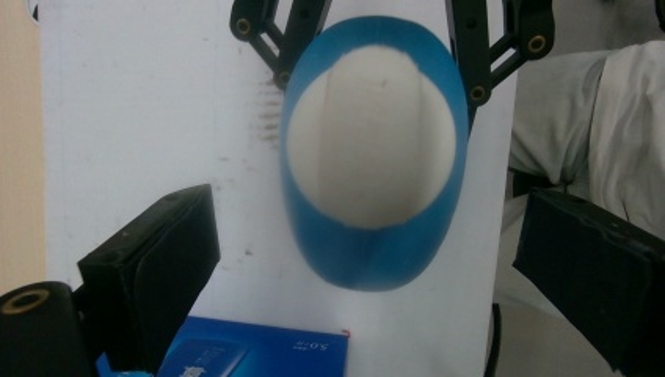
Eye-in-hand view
**I'm trying to figure out how much farther back the surface at column 176, row 66 is than the surface at column 530, row 242. Any idea?**
Roughly 10.6 inches

**I'm trying to figure out how much farther back the surface at column 102, row 91 is than the surface at column 187, row 289. Any idea?**
Roughly 11.2 inches

**Could you estimate how far the surface at column 85, row 140 is from the camera?**
Roughly 14.7 inches

**Quick one: depth of the surface at column 488, row 212?**
Roughly 13.3 inches

**Estimate depth: the surface at column 273, row 170.**
Roughly 14.0 inches

